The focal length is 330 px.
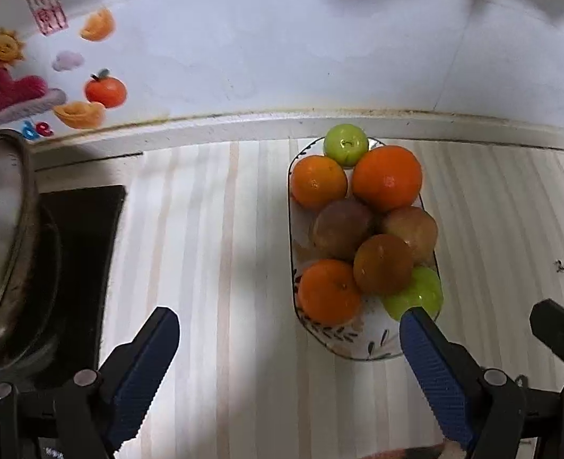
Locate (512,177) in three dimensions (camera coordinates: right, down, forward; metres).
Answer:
(0.358, -0.078, 0.409)

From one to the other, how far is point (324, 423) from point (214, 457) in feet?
0.385

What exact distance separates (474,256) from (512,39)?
28.5cm

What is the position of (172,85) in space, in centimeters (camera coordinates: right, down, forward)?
(-13.7, -17.7, 35.9)

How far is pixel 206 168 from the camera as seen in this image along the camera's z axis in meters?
0.422

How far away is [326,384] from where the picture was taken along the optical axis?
0.984ft

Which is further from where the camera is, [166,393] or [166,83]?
[166,83]

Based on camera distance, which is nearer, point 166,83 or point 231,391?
point 231,391

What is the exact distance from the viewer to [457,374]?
7.4cm

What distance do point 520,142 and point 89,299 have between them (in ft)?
2.253

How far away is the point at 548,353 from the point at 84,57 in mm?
683

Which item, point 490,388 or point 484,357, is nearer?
point 490,388

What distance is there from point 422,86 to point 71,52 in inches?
17.50

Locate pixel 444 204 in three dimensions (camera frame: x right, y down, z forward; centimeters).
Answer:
(21.4, -3.2, 39.0)

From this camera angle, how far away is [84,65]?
1.006 feet

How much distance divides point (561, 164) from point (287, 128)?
503mm

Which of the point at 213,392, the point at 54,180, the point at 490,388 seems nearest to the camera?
the point at 490,388

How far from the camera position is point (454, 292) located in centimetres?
33.7

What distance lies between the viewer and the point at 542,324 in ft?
0.350

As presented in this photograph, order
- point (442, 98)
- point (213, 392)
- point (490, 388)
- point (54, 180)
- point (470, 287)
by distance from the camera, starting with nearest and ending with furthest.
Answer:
point (490, 388)
point (213, 392)
point (470, 287)
point (442, 98)
point (54, 180)

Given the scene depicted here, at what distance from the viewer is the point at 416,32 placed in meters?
0.295

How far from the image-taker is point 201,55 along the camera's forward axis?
32.3cm

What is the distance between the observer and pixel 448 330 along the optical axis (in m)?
0.317
